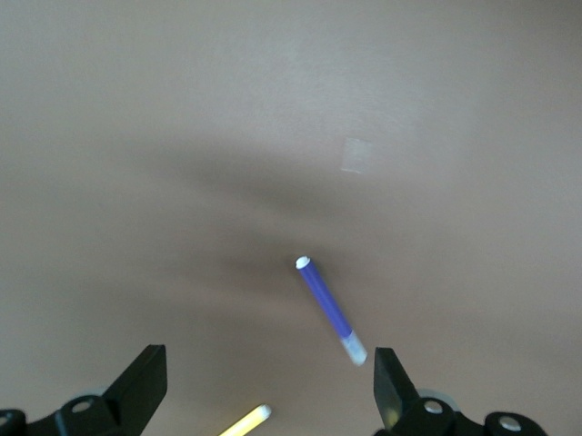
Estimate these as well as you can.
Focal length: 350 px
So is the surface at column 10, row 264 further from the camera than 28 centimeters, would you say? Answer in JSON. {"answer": true}
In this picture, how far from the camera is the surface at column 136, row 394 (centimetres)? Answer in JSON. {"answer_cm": 12.2}
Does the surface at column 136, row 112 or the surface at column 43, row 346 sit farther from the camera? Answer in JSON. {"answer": "surface at column 43, row 346"}
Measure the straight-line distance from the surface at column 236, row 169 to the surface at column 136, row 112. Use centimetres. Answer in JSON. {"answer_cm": 10.2}
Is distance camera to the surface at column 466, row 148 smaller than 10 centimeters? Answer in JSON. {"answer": false}
